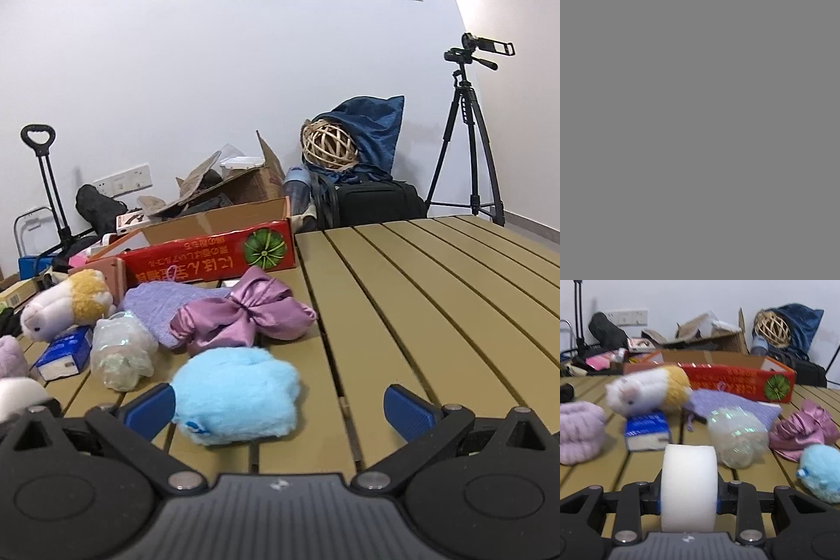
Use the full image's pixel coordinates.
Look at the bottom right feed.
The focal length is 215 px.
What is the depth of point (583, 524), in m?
0.061
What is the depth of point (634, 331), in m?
1.101
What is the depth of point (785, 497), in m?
0.084
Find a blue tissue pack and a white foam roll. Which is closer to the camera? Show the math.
Blue tissue pack: pixel (646, 430), depth ≈ 25.0 cm
White foam roll: pixel (688, 481), depth ≈ 10.4 cm
Depths: 10.4 < 25.0
Closer: white foam roll
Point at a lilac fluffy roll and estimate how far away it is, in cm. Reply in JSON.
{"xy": [572, 433], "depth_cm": 20.6}
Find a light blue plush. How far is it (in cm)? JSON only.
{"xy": [832, 473], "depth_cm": 16.3}
